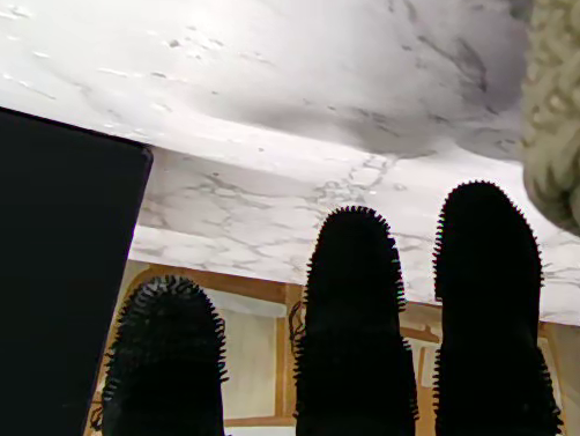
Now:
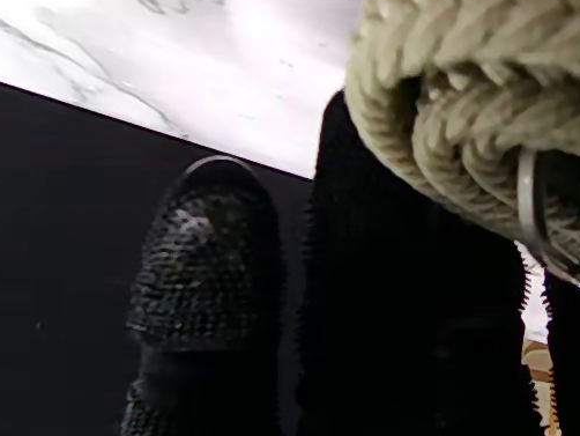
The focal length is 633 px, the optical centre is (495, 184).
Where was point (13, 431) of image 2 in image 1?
out of view
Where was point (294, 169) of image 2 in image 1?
out of view
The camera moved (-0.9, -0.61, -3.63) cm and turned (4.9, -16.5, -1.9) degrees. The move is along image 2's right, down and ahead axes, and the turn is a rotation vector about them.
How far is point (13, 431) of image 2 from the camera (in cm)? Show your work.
In image 1: out of view, so can't triangulate
Estimated depth ≈ 17.7 cm
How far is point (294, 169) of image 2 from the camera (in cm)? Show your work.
In image 1: out of view, so can't triangulate
Estimated depth ≈ 21.3 cm
